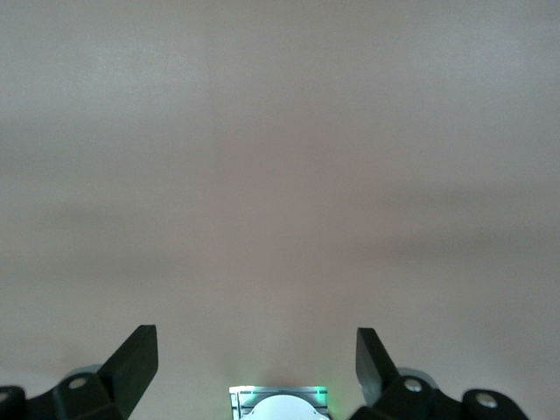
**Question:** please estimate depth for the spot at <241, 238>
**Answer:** 59.0 centimeters

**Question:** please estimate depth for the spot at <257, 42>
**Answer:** 50.4 centimeters

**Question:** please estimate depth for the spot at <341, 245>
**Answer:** 58.6 centimeters

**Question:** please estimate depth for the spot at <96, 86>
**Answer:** 53.0 centimeters

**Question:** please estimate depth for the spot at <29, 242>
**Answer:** 60.9 centimeters

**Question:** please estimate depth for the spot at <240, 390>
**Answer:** 68.0 centimeters

